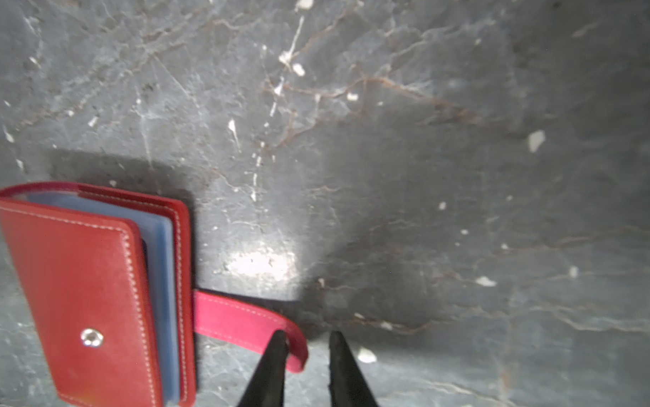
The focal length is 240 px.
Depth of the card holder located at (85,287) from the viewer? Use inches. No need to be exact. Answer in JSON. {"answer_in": 3}
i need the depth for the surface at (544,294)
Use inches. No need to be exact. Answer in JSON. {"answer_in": 4}
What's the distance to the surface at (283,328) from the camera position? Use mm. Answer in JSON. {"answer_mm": 103}
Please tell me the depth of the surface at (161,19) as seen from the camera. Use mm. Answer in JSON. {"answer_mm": 87}
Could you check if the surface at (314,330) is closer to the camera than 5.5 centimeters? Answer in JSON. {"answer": false}
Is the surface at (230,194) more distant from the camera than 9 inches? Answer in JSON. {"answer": false}
